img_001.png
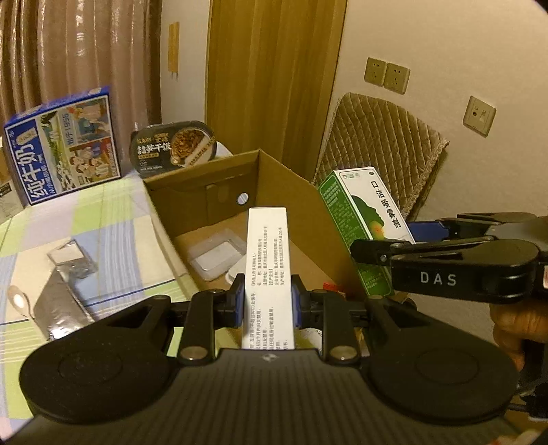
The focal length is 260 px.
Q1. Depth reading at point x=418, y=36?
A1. 52.0 cm

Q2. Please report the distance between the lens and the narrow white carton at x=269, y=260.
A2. 14.4 cm

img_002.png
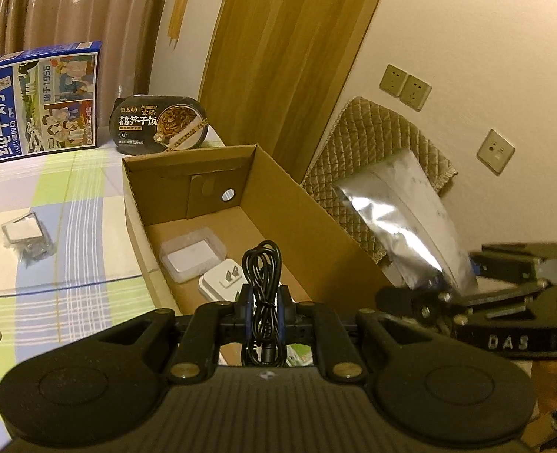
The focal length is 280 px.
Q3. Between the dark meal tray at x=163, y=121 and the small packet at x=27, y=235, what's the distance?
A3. 34.6 cm

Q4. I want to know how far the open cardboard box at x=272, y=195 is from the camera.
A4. 42.3 cm

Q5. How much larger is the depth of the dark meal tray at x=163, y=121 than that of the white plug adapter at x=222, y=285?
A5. 16.6 cm

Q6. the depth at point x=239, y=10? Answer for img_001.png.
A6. 53.6 cm

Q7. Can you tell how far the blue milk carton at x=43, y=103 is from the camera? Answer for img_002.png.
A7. 34.8 cm

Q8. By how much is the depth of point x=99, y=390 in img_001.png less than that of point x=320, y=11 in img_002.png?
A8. 57.6 cm

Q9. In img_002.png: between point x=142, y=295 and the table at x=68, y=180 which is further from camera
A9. the table at x=68, y=180

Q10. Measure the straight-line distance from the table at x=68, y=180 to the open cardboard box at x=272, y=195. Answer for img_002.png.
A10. 38.2 cm

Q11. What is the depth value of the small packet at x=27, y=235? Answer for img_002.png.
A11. 26.7 cm

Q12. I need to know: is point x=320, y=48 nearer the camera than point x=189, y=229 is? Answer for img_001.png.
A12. no

